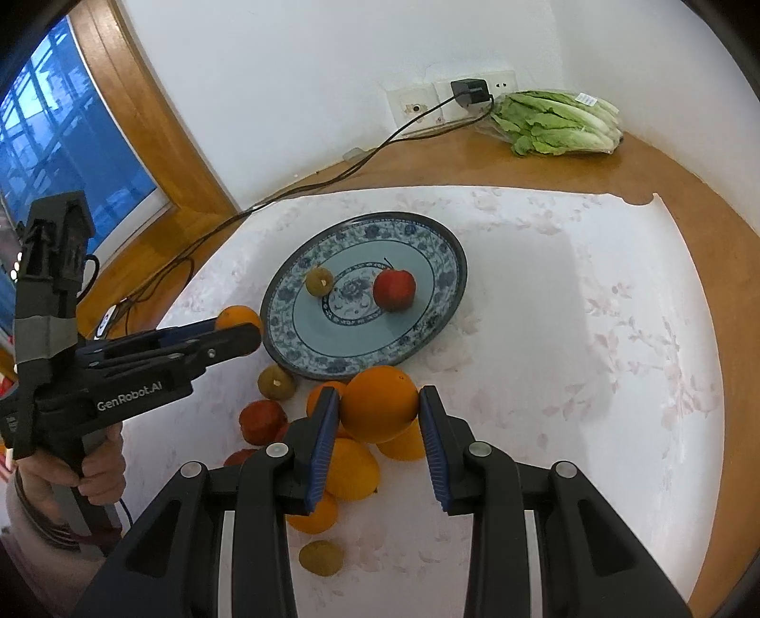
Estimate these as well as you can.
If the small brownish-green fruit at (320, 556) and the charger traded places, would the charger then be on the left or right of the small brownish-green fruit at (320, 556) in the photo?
left
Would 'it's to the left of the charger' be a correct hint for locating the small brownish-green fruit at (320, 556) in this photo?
yes
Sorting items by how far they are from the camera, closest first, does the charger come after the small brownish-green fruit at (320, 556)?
yes
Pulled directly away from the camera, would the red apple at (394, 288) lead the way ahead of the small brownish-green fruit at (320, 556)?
yes
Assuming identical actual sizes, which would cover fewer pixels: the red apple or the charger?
the charger
